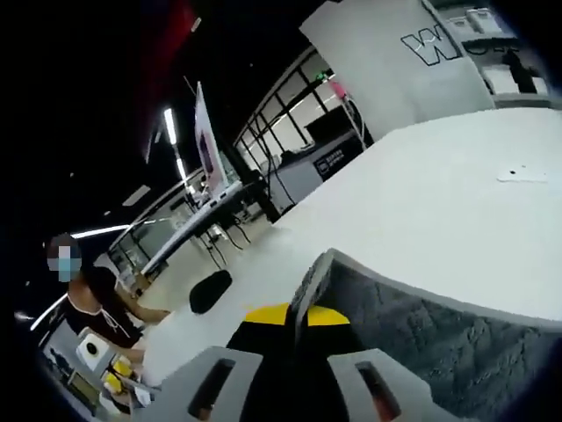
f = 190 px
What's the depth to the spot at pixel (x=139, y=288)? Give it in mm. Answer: About 3812 millimeters.
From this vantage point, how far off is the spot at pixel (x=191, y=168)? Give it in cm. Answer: About 478.9 centimeters.
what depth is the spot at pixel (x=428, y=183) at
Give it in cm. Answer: About 21.7 centimeters.
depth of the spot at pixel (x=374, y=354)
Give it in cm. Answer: About 5.4 centimeters.
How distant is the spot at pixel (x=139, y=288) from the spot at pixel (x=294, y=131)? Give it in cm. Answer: About 613.7 centimeters.
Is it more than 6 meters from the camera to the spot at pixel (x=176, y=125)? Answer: No.
